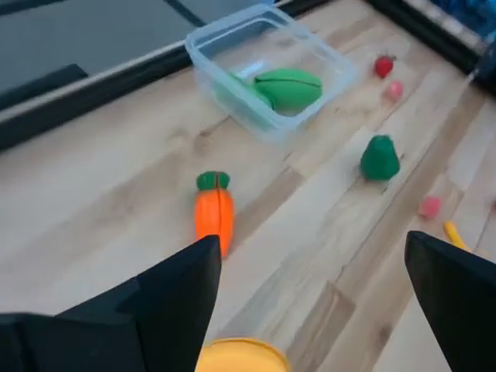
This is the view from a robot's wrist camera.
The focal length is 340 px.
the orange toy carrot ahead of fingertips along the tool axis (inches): 7.8
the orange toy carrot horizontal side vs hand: left
